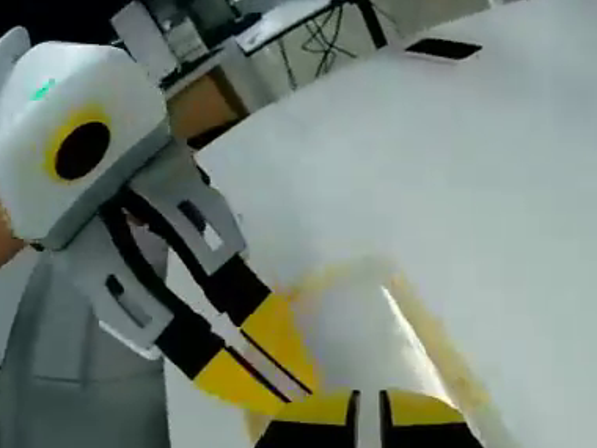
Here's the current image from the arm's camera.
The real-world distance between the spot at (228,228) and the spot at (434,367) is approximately 16.5 cm.
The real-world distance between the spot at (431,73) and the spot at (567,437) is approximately 51.1 cm.
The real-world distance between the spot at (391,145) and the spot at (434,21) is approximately 344.7 cm.
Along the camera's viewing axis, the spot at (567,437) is 11.8 cm out.
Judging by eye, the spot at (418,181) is 31.9 cm from the camera.
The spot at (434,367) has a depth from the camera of 19.8 cm.
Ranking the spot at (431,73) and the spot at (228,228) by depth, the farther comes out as the spot at (431,73).
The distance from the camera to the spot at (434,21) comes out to 283.8 cm.
